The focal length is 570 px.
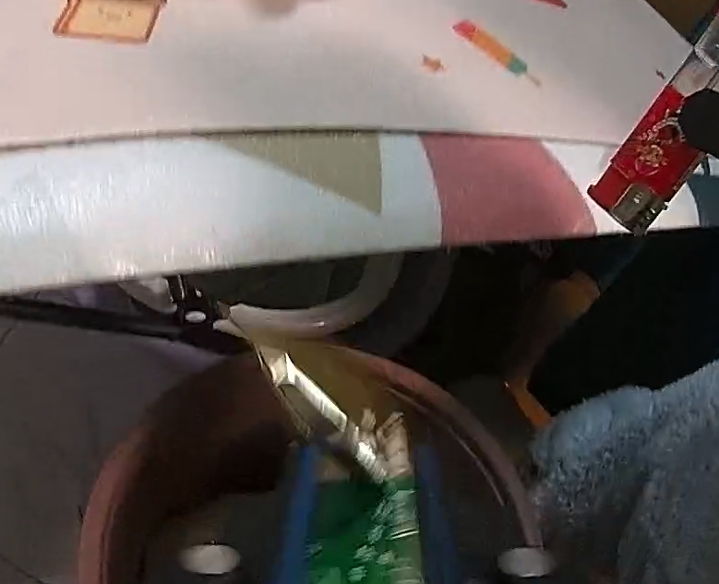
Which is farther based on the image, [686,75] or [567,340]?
[567,340]

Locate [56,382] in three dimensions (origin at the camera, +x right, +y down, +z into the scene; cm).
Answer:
(-34.7, 10.1, 58.0)

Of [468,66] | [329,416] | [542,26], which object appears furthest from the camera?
[542,26]

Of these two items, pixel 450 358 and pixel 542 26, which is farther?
pixel 450 358

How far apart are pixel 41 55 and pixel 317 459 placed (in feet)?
0.546

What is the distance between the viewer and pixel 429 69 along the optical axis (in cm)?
23.8

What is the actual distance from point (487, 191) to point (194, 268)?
0.117 metres

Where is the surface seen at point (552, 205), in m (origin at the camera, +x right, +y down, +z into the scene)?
(0.081, -0.037, 0.229)

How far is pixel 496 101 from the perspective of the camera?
0.244 metres

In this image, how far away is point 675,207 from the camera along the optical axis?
0.272 meters

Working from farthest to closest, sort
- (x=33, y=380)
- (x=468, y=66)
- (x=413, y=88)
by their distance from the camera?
1. (x=33, y=380)
2. (x=468, y=66)
3. (x=413, y=88)

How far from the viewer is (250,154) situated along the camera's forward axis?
176 millimetres

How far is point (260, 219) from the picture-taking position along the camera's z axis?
170 millimetres

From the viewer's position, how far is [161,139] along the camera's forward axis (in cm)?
16.5

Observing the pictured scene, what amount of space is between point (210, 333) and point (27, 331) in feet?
0.997

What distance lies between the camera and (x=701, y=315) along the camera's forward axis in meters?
0.552

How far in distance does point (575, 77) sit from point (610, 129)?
43 mm

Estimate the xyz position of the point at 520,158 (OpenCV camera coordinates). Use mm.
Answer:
(68, -57, 230)

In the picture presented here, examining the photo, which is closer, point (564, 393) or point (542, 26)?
point (542, 26)

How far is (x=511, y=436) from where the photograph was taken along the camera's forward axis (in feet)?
2.312

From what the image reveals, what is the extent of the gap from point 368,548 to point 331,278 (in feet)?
1.391

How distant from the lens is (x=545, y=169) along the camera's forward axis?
235 millimetres
